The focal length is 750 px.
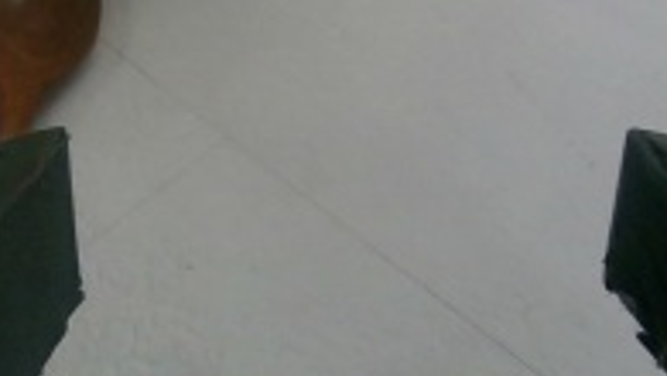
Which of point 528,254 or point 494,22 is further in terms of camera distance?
point 494,22

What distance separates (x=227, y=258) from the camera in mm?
190

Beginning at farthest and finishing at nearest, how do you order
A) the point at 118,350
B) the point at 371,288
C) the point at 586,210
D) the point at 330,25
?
the point at 330,25, the point at 586,210, the point at 371,288, the point at 118,350

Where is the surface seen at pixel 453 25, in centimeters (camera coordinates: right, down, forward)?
(4.1, -5.7, 25.8)

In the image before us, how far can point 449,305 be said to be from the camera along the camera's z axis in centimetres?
19.3

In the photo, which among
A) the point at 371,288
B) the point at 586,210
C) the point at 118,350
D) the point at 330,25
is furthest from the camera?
the point at 330,25

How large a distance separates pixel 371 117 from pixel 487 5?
75 millimetres

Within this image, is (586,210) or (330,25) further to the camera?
(330,25)

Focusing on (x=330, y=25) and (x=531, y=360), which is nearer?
(x=531, y=360)

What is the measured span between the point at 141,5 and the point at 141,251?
9.6cm

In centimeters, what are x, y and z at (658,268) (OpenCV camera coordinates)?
(3.7, 0.9, 9.0)

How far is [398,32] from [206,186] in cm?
9.2

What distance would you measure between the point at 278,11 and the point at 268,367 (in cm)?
12.7

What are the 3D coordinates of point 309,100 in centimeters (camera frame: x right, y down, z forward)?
(-0.8, -2.7, 22.7)

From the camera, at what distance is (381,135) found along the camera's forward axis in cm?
22.3

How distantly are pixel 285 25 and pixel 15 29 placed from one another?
0.086 metres

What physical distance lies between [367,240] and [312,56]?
2.78 inches

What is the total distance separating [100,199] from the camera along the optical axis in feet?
0.637

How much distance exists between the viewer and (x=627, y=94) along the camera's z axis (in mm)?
250

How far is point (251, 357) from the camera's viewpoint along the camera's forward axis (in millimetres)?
176

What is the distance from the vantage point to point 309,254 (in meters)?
0.194

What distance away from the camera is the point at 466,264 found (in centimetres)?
20.1

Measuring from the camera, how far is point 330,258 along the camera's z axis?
195 mm
